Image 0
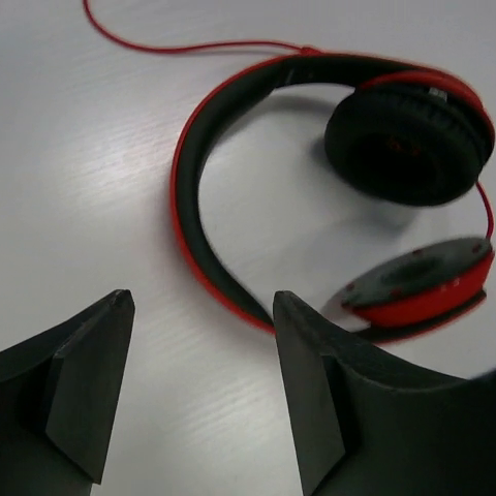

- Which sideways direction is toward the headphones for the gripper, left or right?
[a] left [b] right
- b
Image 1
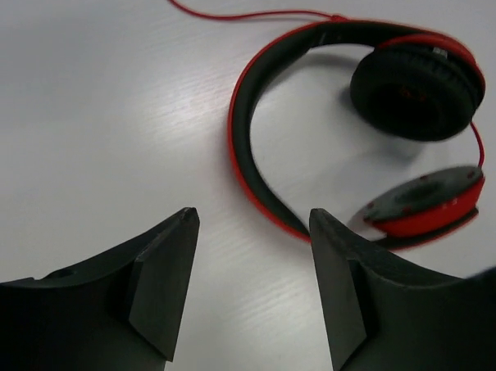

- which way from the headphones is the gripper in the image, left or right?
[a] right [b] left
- b
